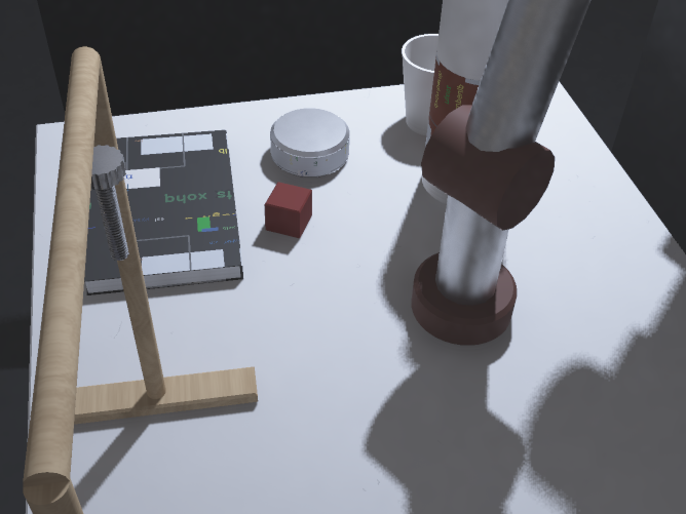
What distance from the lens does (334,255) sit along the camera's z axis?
82.4cm

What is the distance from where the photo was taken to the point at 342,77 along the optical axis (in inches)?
55.97

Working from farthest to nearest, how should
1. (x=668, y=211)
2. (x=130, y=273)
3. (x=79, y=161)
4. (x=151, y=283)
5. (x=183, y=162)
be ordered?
(x=668, y=211), (x=183, y=162), (x=151, y=283), (x=130, y=273), (x=79, y=161)

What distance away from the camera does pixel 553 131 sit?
0.975 metres

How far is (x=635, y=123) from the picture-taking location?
45.06 inches

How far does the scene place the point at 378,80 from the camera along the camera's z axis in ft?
4.735

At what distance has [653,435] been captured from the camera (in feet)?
2.264

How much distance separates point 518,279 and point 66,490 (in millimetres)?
583

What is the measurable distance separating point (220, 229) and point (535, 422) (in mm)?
341

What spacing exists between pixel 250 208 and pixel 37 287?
0.709ft

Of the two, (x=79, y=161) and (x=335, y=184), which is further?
(x=335, y=184)

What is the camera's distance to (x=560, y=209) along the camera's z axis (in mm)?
880

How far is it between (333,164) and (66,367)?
0.604 metres

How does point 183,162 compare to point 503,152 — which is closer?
point 503,152

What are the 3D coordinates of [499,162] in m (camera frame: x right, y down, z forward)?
(0.115, -0.069, 0.620)

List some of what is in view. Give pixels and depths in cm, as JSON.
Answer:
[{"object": "cube", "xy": [288, 209], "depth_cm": 81.6}, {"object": "bolt", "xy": [104, 184], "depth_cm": 42.8}, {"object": "can", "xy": [309, 143], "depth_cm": 89.0}, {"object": "book", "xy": [173, 213], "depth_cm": 83.2}]

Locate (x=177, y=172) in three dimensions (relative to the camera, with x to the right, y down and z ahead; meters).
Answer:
(-0.170, -0.086, 0.875)

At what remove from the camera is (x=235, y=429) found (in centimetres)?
68.5
